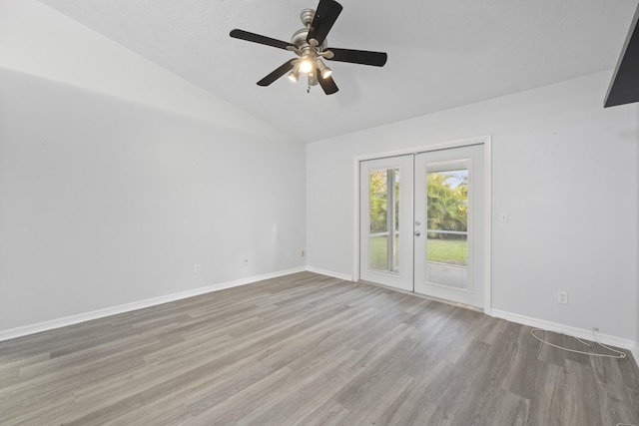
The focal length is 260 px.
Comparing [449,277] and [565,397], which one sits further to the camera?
[449,277]

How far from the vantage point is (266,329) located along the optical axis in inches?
111

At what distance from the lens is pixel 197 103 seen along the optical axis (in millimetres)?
3922

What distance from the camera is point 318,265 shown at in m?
5.30

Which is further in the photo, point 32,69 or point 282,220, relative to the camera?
point 282,220

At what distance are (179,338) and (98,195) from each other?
1.97 meters

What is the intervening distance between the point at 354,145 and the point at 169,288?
3.68 m

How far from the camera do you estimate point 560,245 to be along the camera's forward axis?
2.77m

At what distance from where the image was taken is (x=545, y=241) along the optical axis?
286 cm

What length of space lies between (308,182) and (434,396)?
13.9 feet

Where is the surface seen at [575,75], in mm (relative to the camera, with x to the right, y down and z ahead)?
(2571, -1383, 2654)

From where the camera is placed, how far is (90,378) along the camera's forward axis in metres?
2.03

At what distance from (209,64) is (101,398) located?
355cm

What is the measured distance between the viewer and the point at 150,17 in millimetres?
2789

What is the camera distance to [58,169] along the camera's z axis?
113 inches

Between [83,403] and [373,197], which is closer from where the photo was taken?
[83,403]

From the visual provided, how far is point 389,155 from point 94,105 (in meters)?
3.94

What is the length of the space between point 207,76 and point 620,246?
16.5ft

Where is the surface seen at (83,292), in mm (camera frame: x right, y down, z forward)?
(-2722, 921, 3047)

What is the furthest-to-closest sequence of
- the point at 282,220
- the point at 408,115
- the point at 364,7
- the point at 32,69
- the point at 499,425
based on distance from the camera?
the point at 282,220
the point at 408,115
the point at 32,69
the point at 364,7
the point at 499,425

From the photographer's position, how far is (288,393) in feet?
6.12

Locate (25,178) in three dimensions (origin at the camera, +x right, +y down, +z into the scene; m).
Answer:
(-3.01, -0.36, 2.71)

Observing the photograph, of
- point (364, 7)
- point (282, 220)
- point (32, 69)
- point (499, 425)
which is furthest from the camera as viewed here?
point (282, 220)
